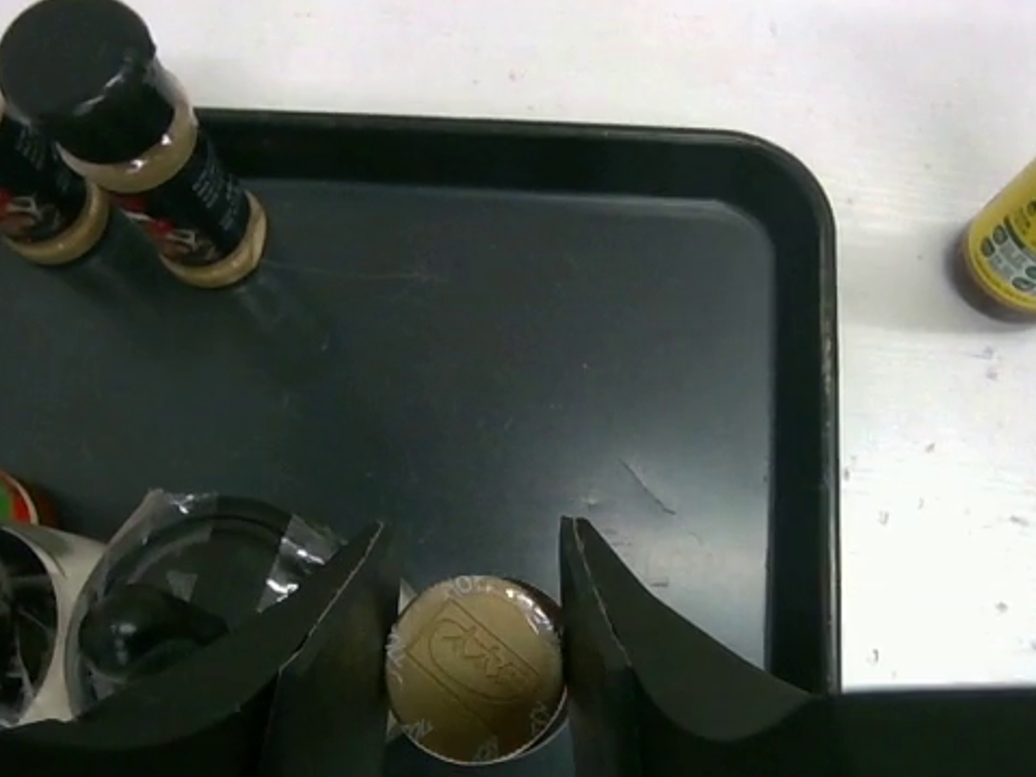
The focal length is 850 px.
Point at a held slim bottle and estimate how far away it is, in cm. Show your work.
Pixel: (476, 667)
Edge pixels: (475, 576), (475, 765)
Size in the image = 765 - 576 = 189 px
Real size ≈ 2.7 cm
Distance = focal length × real size / size in the image = 850 × 2.7 / 189 = 12.1 cm
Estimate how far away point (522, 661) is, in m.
0.124
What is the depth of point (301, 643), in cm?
9.1
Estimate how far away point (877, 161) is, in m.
0.316
